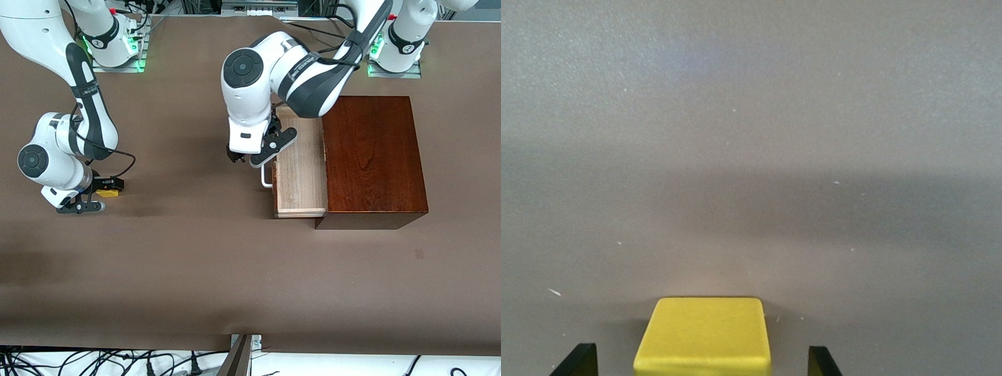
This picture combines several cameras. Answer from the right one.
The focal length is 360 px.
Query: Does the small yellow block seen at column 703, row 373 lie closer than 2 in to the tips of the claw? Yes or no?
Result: Yes
